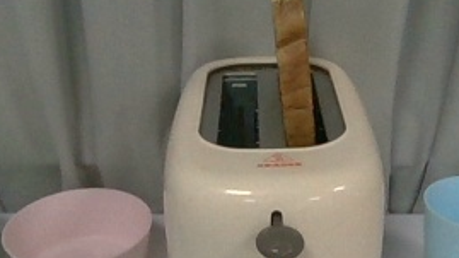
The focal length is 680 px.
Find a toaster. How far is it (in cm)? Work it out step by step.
Location: (273, 226)
Edge pixels: (166, 228), (383, 228)
Apparent size = 383 − 166 = 217 px
Actual size ≈ 12.3 cm
Distance from the camera = focal length × actual size / apparent size = 680 × 12.3 / 217 = 38.5 cm
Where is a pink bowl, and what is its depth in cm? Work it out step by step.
Location: (75, 243)
Edge pixels: (4, 246), (147, 246)
Apparent size = 147 − 4 = 143 px
Actual size ≈ 11.3 cm
Distance from the camera = focal length × actual size / apparent size = 680 × 11.3 / 143 = 53.7 cm
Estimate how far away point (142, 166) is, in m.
0.60
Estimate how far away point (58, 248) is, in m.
0.59
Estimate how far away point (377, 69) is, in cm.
52.2
